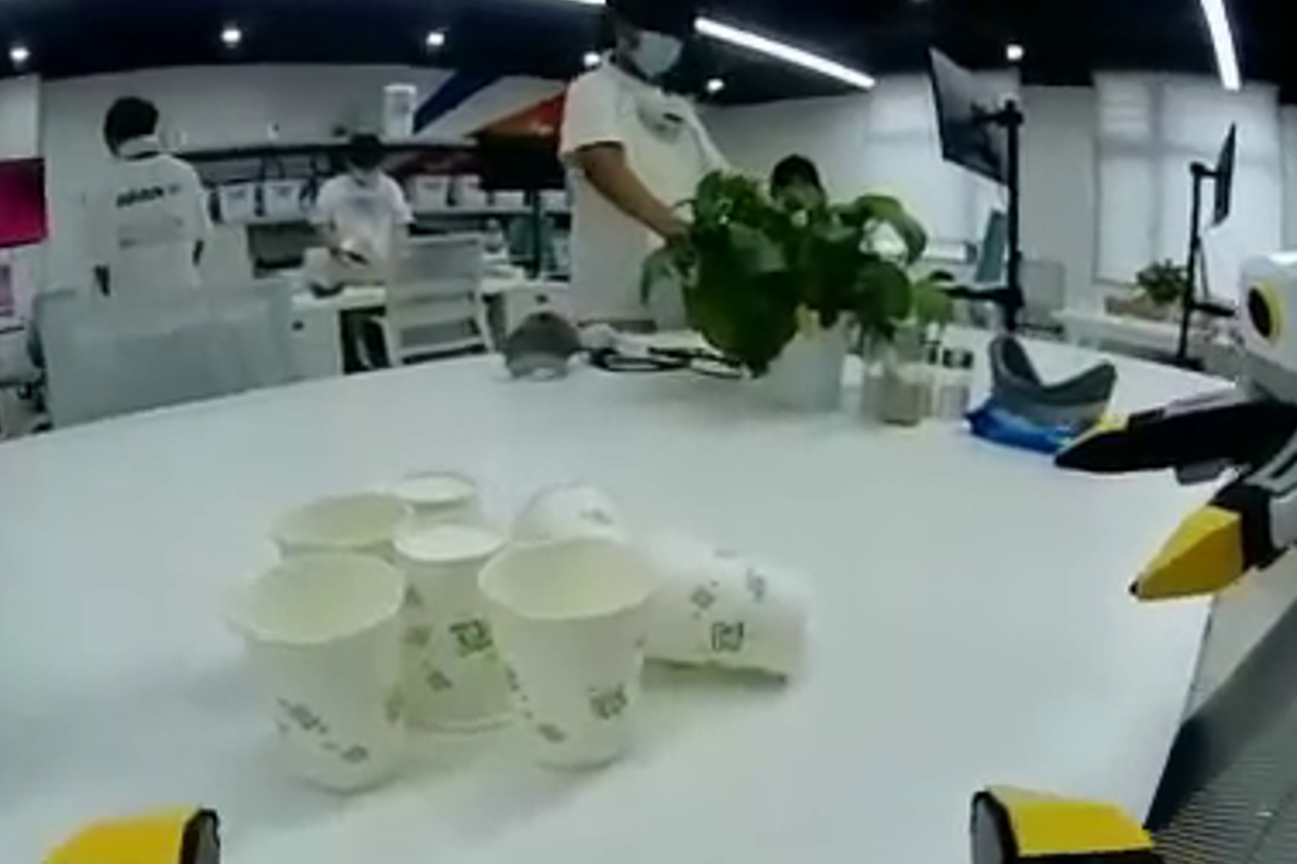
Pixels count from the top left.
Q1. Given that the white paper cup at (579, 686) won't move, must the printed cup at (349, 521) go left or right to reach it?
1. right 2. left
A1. 1.

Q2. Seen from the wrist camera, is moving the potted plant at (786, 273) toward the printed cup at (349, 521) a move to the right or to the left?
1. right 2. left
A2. 2.

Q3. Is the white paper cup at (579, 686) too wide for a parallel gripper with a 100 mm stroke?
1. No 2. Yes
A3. 1.

